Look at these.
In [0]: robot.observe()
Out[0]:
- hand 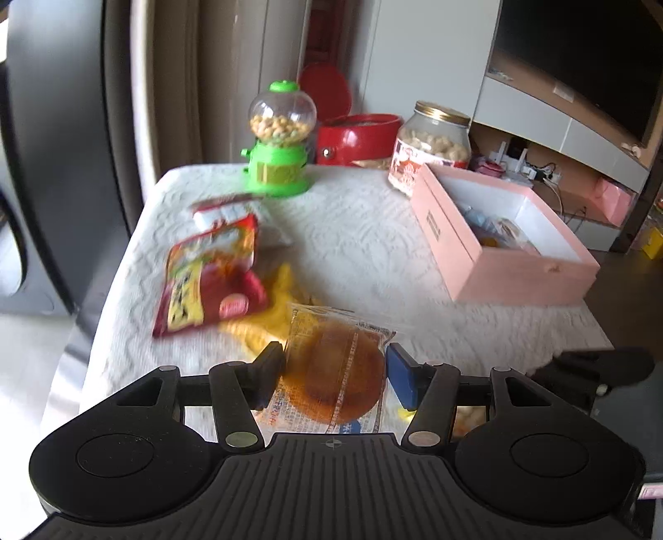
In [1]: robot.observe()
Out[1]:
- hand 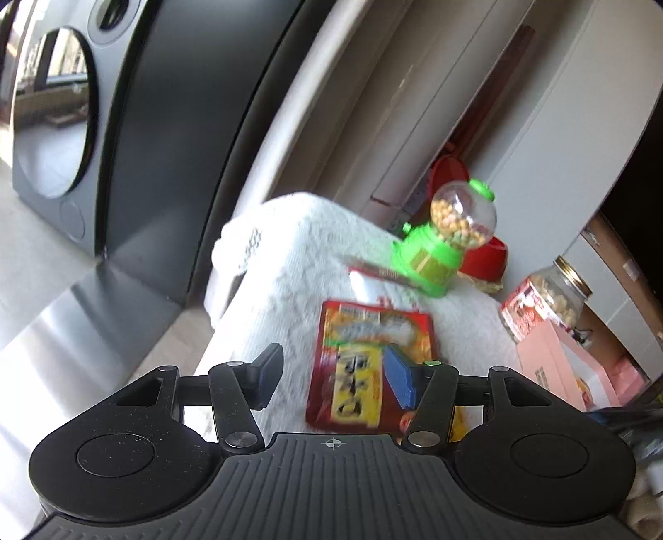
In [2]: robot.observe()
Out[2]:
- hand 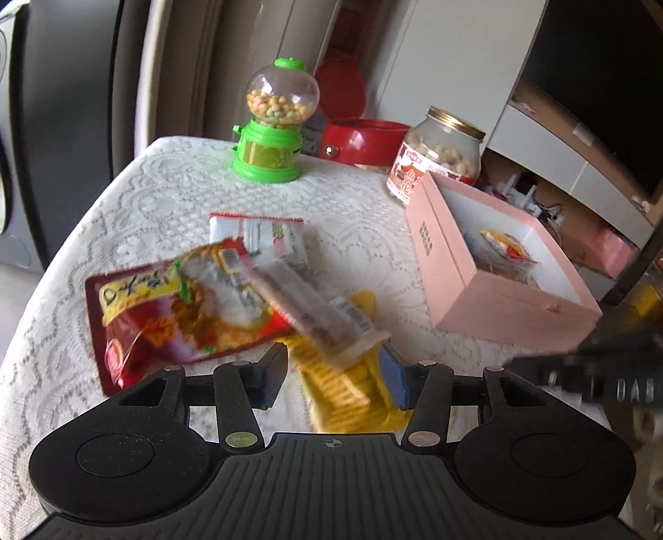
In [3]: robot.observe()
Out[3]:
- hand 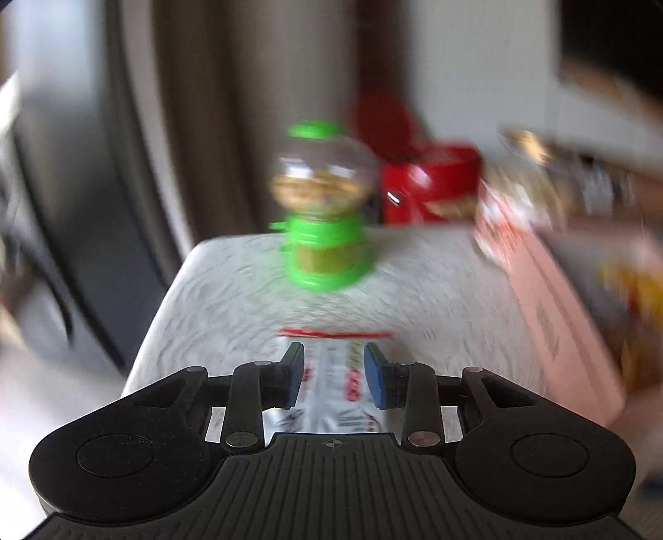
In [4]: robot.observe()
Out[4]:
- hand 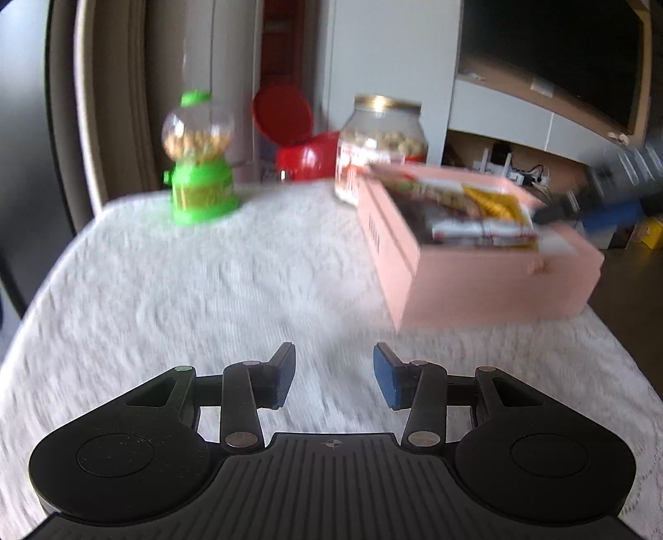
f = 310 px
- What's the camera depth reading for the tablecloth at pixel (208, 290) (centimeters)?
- 23.4 centimeters
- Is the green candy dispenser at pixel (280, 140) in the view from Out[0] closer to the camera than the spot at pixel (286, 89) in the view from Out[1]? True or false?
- true
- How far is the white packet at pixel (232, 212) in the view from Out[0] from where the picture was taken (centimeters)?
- 32.1 centimeters
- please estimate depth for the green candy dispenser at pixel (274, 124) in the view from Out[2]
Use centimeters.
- 32.0 centimeters
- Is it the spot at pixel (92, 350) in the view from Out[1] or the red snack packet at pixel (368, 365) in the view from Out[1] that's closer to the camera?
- the red snack packet at pixel (368, 365) in the view from Out[1]
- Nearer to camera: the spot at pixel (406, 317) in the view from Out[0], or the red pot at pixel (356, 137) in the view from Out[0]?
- the spot at pixel (406, 317) in the view from Out[0]
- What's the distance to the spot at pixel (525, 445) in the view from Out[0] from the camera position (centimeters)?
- 5.2 centimeters
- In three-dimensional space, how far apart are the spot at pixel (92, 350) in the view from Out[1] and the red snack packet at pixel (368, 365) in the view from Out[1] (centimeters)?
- 73.4 centimeters
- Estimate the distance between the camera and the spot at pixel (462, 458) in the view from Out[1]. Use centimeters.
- 5.1 centimeters
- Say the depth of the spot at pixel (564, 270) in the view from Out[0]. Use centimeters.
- 26.6 centimeters
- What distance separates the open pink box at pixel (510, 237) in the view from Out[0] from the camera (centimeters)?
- 38.5 centimeters
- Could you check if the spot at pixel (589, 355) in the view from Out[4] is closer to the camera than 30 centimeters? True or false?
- true
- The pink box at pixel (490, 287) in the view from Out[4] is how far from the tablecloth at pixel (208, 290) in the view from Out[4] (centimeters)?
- 21.1 centimeters
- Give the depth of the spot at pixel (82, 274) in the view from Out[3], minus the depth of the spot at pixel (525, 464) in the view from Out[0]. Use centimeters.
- 55.8 centimeters
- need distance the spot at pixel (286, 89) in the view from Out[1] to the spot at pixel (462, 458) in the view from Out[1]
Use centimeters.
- 61.7 centimeters
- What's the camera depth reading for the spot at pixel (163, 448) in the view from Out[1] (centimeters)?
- 5.2 centimeters
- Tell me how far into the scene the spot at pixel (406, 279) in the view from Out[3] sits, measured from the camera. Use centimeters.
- 29.7 centimeters
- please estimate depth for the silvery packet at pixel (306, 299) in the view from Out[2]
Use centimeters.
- 19.2 centimeters
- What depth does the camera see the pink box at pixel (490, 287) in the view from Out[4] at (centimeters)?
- 19.4 centimeters
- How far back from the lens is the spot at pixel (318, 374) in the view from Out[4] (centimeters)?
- 17.9 centimeters
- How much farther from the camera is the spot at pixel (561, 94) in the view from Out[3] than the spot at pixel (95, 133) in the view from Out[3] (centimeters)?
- 26.2 centimeters
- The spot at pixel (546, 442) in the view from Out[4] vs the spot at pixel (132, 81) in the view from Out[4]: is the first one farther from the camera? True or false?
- false
